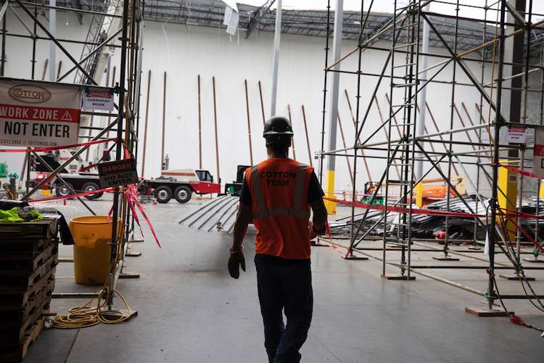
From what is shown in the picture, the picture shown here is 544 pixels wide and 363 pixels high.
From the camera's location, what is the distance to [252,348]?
154 inches

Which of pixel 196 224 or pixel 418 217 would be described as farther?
pixel 418 217

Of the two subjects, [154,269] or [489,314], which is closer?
[489,314]

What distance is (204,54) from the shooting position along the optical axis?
28.7 m

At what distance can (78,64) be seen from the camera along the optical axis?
6012 mm

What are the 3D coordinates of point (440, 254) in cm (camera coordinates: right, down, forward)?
(395, 171, 1048)

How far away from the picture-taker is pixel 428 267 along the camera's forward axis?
739cm

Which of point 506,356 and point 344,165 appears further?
point 344,165

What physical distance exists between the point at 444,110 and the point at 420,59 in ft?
30.1

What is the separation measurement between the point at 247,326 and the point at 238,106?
25.0 m

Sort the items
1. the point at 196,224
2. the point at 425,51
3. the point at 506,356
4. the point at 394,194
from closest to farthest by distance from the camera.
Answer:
the point at 506,356
the point at 196,224
the point at 425,51
the point at 394,194

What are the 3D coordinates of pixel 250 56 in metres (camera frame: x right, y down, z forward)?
(-1.40, -8.16, 29.38)

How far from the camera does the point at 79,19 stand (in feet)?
87.4

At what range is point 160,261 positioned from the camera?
7660 mm

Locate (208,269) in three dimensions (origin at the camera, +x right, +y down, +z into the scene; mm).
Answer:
(-1025, 1423, 7234)

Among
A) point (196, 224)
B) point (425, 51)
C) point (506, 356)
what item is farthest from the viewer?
point (425, 51)

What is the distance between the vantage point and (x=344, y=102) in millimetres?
29609

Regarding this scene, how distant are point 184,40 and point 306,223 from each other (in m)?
27.8

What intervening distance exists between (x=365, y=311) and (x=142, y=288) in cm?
286

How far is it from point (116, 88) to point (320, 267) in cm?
463

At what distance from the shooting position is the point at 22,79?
486 cm

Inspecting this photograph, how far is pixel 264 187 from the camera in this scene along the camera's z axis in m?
3.01

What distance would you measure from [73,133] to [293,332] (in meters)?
3.44
